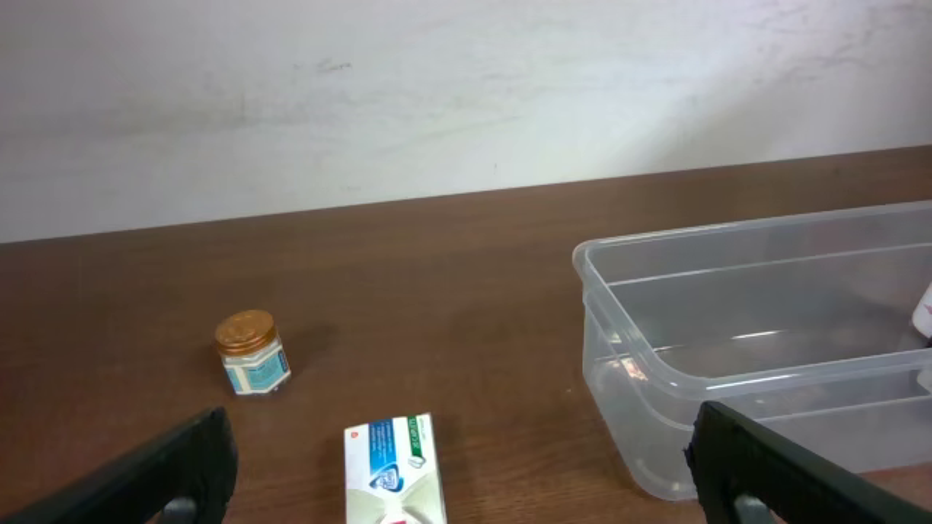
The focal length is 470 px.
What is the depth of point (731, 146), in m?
0.654
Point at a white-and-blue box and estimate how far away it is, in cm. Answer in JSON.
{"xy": [389, 465], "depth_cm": 24.9}
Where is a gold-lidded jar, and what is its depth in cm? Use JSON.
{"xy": [251, 354], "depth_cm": 31.1}
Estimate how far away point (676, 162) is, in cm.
65.2
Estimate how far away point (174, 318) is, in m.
0.417
